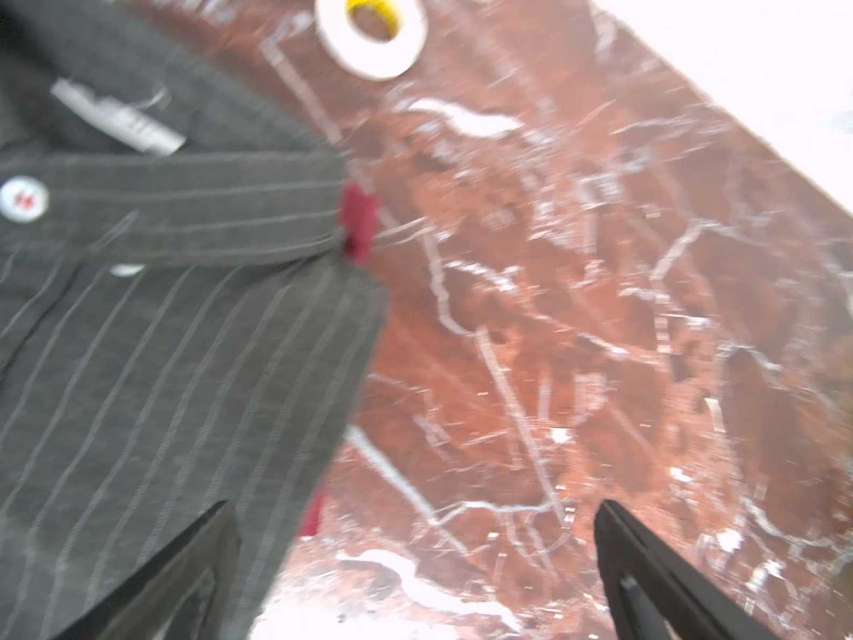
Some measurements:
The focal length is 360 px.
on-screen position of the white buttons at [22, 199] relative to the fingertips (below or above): above
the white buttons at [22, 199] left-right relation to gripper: left
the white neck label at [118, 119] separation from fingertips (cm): 18
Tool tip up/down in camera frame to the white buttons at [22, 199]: up
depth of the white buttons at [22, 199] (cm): 11
